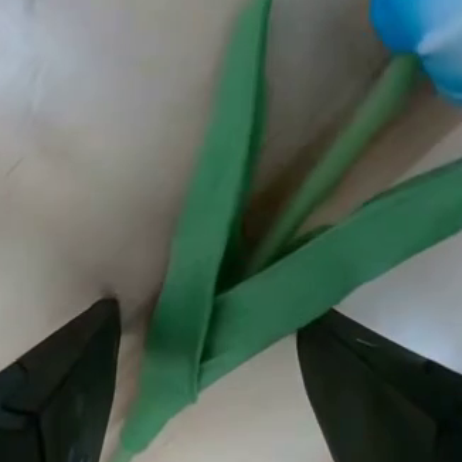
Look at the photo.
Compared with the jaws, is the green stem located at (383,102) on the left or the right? Right for the green stem located at (383,102).
